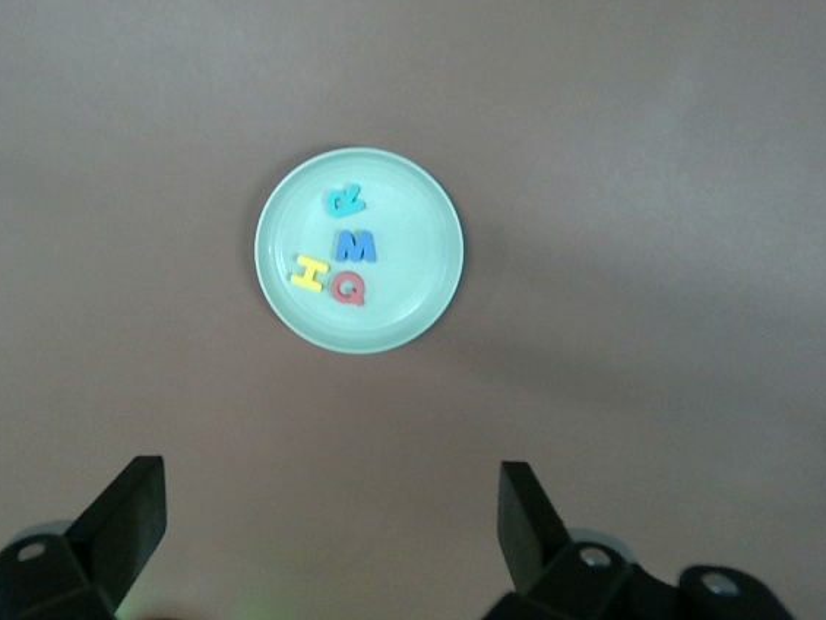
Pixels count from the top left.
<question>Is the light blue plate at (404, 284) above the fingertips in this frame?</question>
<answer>yes</answer>
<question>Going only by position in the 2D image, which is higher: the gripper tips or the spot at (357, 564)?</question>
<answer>the gripper tips</answer>
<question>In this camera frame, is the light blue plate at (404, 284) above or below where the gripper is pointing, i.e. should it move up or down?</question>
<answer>up</answer>
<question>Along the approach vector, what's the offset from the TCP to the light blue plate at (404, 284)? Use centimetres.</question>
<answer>41.1 centimetres</answer>
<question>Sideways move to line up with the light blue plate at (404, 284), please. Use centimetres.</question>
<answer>4.5 centimetres right</answer>
